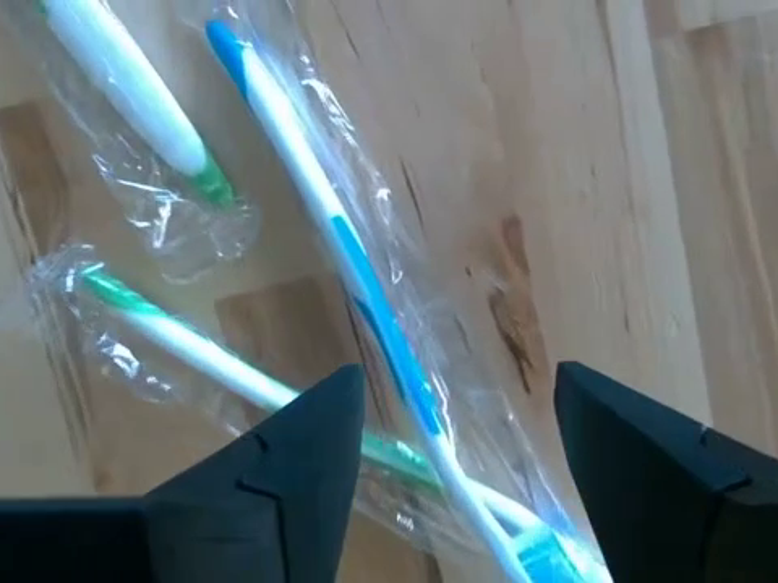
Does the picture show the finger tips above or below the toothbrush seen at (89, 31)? In the picture, the finger tips are below the toothbrush seen at (89, 31).
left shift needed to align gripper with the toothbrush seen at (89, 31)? yes
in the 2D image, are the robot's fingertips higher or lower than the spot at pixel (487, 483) In the 2D image, the robot's fingertips appear higher than the spot at pixel (487, 483).
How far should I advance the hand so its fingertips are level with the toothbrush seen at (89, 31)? Around 4.8 cm to go.
